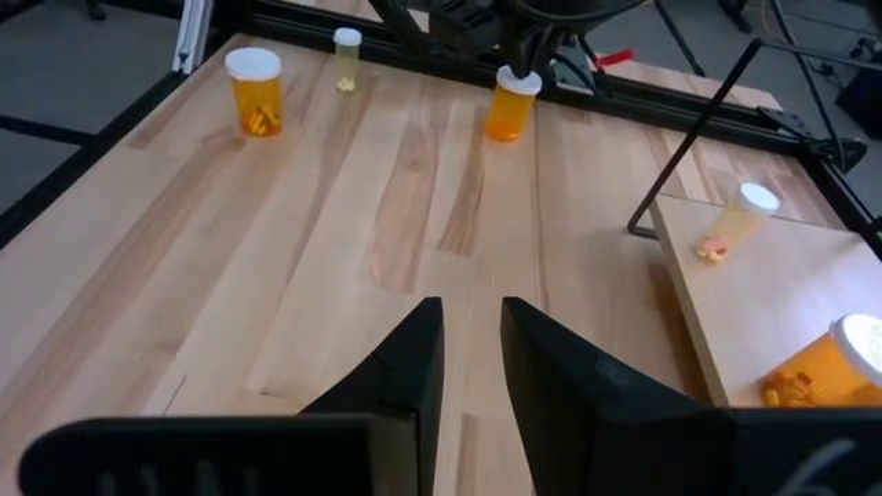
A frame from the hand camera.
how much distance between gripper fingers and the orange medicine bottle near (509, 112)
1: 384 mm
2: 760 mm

1

